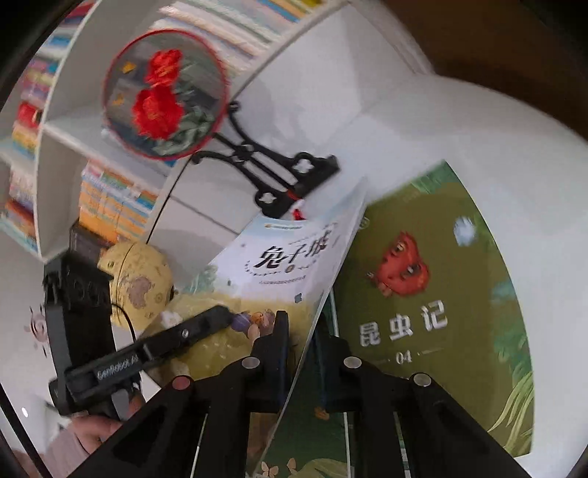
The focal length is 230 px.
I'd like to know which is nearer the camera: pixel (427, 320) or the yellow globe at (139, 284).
pixel (427, 320)
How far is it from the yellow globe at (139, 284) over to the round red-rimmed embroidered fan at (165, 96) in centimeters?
around 31.4 centimetres
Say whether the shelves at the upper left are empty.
No, the shelves at the upper left hold rows of books.
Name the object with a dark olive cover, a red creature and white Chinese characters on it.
A book
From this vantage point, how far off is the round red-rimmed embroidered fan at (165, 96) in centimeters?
around 19.6 centimetres
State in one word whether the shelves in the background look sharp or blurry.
Blurry
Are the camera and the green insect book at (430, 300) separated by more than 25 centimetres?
no
